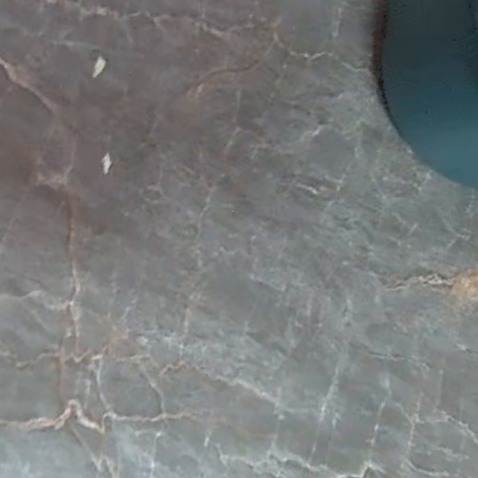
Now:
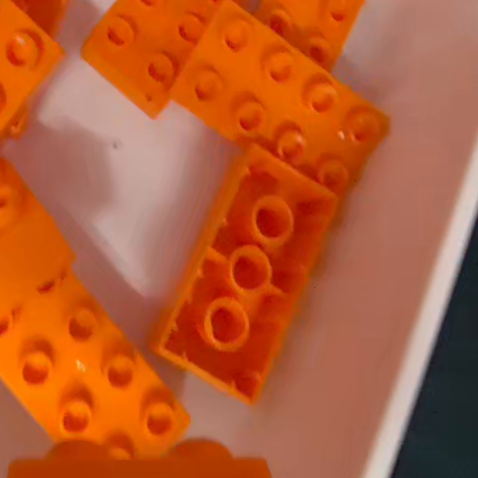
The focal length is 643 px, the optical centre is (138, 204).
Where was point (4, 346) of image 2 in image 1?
out of view
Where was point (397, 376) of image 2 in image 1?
out of view
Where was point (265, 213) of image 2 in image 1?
out of view
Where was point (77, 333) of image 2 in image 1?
out of view
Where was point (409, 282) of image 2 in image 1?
out of view
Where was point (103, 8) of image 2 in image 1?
out of view
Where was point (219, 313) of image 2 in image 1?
out of view
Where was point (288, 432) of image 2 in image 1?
out of view
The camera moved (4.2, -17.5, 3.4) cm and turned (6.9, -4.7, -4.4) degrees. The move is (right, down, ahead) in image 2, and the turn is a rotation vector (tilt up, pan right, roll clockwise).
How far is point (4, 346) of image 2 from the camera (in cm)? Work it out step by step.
Same point in image 1: out of view, so can't triangulate
Depth ≈ 17.2 cm
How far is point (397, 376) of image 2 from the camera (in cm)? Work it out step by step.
Same point in image 1: out of view, so can't triangulate
Depth ≈ 14.4 cm
